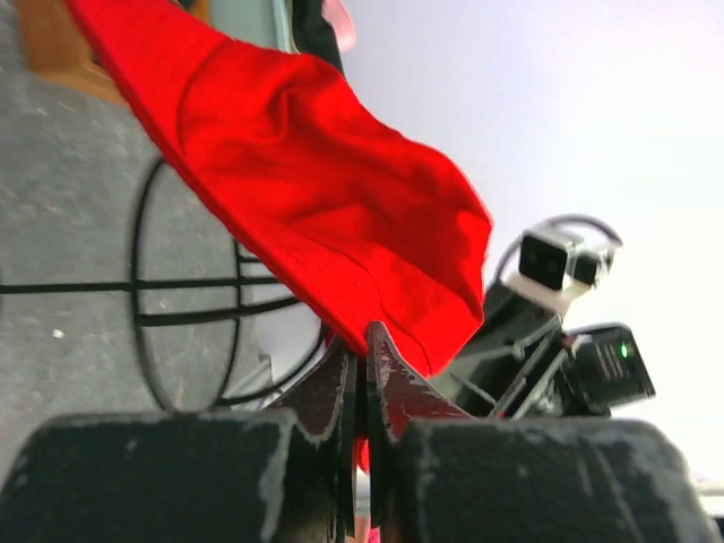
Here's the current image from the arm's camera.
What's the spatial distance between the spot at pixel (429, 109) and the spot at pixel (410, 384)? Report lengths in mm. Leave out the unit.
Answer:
800
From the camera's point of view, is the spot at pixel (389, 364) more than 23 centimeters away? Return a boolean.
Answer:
False
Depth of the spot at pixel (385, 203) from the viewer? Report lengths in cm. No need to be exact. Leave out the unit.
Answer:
20
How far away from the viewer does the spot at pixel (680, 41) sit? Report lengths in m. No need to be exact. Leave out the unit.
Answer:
0.78
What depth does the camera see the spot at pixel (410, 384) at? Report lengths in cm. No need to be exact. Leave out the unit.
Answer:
9
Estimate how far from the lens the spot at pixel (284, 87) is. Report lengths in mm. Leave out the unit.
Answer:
190
